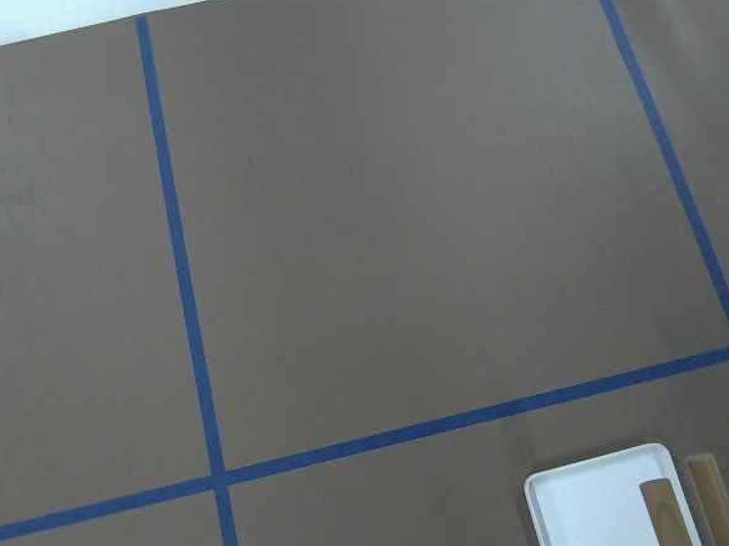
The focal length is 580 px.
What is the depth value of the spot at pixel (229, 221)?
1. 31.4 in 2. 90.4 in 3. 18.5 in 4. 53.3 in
3
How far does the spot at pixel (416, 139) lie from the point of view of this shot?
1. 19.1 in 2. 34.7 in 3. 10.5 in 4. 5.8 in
1
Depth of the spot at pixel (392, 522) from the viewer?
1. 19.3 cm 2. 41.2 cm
2
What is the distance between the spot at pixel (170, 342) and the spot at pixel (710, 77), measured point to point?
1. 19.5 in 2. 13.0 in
1
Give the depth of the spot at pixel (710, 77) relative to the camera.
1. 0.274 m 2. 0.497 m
2
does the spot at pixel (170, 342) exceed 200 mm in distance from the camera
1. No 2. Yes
2
